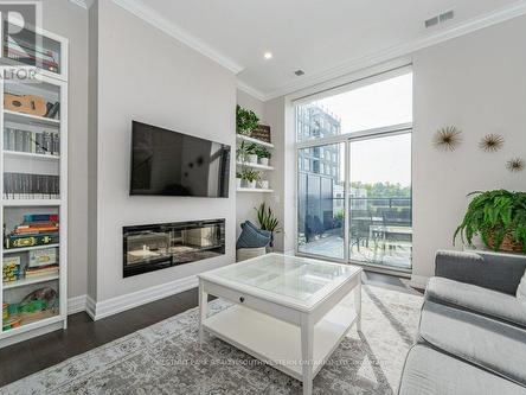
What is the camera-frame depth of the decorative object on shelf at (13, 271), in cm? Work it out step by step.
Opposite edges: (11, 256), (11, 282)
Physical span parallel to the image plane ≈ 19.7 cm
Span in the image = 282 - 256 = 26 px
Focal length ≈ 240 px
Distance from the camera = focal length · physical span / span in the image = 240 · 19.7 / 26 = 181.8 cm
